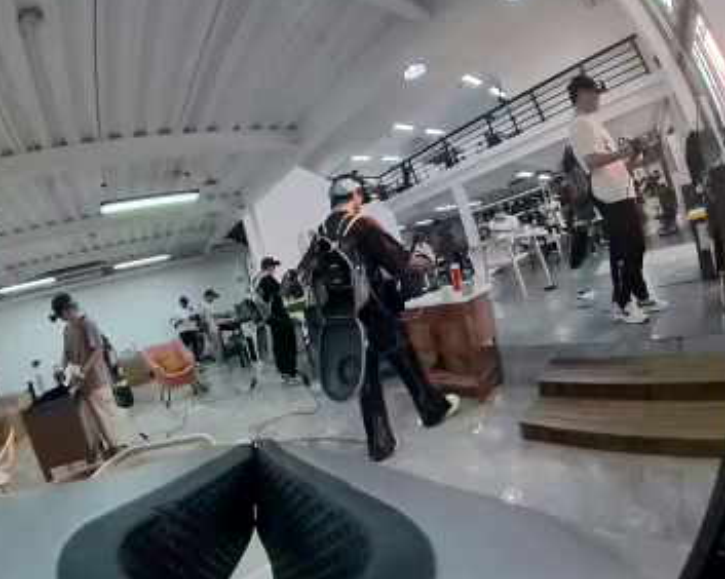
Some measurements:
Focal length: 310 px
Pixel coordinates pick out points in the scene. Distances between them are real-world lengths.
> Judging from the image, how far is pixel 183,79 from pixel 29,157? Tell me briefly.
Estimated: 1.71 metres.
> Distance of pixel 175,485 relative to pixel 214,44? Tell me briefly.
Best guess: 2.78 metres.
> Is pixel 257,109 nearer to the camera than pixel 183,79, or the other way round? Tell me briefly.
Should be pixel 183,79.
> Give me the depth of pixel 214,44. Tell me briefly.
That's 1.82 metres.
